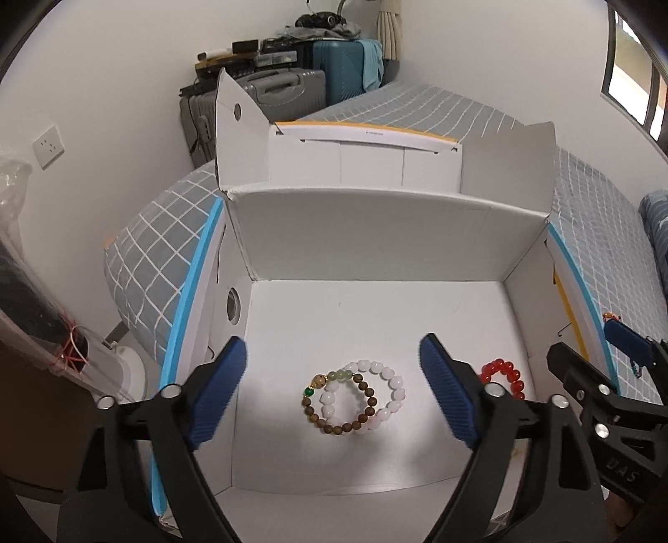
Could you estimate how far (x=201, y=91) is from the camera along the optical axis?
50.1 centimetres

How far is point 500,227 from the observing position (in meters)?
0.220

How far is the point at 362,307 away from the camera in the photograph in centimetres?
26.7

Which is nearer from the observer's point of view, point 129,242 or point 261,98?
point 129,242

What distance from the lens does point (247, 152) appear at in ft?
0.828

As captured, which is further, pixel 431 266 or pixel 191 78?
pixel 191 78

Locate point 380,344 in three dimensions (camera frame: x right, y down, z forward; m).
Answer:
(0.048, 0.068, 0.244)

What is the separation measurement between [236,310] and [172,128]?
2.467ft

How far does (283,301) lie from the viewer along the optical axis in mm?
267

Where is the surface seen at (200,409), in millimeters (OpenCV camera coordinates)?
(-41, 41, 64)

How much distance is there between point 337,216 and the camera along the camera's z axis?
0.213 meters

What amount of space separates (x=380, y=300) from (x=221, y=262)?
16.7cm

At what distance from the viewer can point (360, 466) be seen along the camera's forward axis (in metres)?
0.172

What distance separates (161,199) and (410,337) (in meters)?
0.452

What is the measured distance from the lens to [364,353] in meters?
0.237

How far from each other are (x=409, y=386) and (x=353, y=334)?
0.075m
